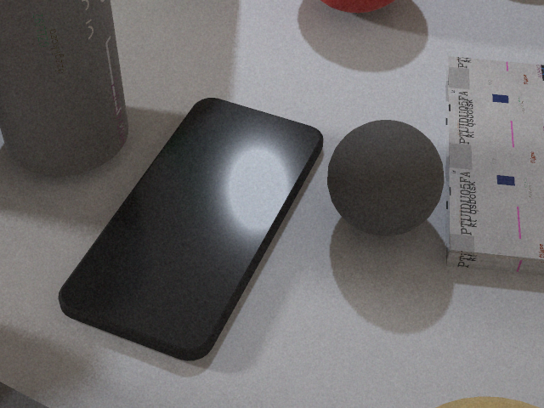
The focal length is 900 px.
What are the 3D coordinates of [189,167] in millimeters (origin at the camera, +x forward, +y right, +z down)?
(469, -43, -19)

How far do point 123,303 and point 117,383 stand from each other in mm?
38

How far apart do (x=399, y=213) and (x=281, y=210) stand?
64 mm

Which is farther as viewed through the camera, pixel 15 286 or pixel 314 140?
pixel 314 140

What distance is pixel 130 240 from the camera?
1.431 ft

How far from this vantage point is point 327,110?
51.3cm

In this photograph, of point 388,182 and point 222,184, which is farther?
point 222,184

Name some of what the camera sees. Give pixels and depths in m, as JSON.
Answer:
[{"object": "ball", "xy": [385, 178], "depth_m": 0.410}, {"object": "phone", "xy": [193, 229], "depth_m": 0.441}]

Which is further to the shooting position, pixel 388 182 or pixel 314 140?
pixel 314 140

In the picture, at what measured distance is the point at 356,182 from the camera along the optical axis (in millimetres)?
415

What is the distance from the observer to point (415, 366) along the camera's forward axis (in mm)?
400

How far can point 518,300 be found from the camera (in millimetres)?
425

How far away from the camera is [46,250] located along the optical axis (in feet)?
1.45

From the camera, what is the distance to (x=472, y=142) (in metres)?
0.48

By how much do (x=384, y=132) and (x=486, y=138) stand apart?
0.09 meters

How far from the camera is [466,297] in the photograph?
0.42 m

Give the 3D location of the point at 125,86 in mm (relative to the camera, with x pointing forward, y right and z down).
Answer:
(525, -85, -69)

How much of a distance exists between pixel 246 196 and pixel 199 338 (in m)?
0.09
